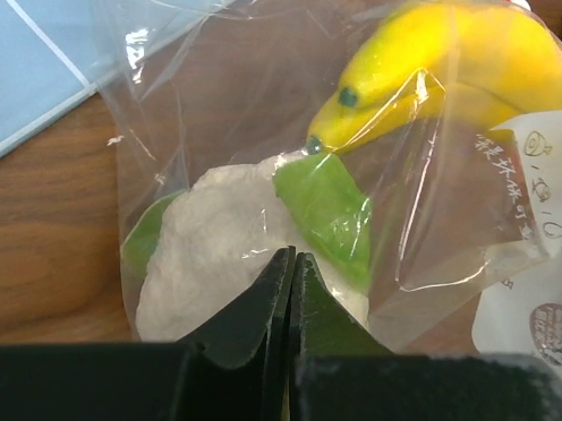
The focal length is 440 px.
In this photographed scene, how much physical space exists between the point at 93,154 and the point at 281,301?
0.499 feet

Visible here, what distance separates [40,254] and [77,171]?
0.04 meters

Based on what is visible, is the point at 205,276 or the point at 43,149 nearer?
the point at 205,276

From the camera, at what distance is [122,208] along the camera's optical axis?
0.730 ft

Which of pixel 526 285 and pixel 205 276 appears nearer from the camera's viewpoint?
pixel 205 276

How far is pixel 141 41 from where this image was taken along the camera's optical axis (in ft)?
0.72

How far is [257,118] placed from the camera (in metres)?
0.24

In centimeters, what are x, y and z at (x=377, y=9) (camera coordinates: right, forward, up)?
(6.4, 28.0, 13.3)

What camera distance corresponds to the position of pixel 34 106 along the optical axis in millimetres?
197

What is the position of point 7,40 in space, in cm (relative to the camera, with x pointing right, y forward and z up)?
(-11.7, 19.5, 7.3)

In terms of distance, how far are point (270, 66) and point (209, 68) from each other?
1.37 inches

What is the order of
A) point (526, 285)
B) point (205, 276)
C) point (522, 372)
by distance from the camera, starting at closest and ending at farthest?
point (522, 372), point (205, 276), point (526, 285)

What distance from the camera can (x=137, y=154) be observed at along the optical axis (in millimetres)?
225

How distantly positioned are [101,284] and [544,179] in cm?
21.0

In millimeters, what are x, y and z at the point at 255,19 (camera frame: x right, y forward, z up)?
(-14, 245, 107)

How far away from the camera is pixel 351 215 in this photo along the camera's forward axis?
16.6 centimetres

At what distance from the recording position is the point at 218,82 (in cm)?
23.9

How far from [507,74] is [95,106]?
7.72 inches

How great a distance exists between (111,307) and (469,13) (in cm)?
22.1

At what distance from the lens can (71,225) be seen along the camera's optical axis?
21.3 cm

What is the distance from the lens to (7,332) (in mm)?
203

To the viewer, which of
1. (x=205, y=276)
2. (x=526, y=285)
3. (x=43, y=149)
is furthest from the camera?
(x=43, y=149)

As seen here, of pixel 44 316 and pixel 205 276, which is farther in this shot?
pixel 44 316
